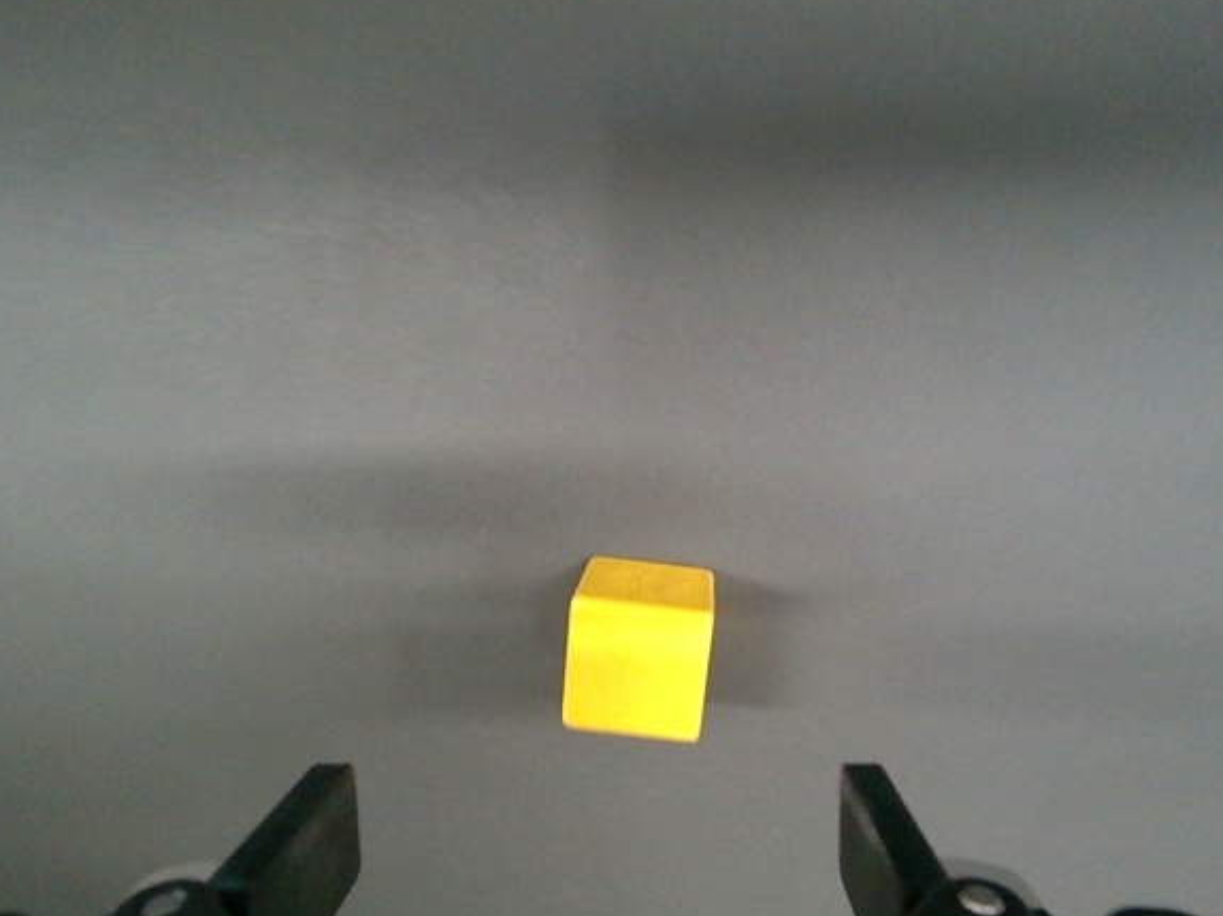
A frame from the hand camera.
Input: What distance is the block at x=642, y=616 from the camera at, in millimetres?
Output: 276 millimetres, roughly.
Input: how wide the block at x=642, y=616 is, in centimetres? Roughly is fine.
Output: It's about 5 centimetres across.
